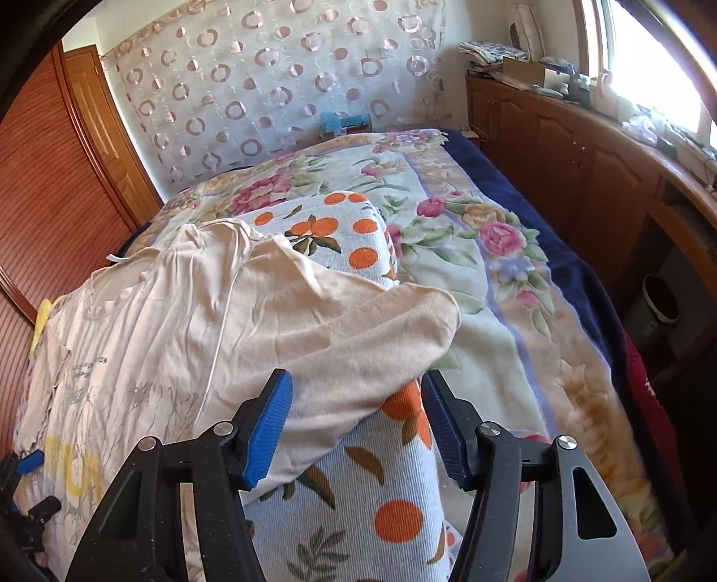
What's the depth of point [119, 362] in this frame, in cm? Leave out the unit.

18.5

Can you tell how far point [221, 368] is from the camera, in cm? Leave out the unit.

16.2

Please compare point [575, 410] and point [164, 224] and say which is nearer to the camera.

point [575, 410]

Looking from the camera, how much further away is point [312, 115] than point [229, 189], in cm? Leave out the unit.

47.5

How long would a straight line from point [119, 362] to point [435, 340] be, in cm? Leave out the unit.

26.7

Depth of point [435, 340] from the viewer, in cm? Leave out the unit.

13.6

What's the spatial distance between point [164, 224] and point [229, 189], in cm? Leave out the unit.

31.8

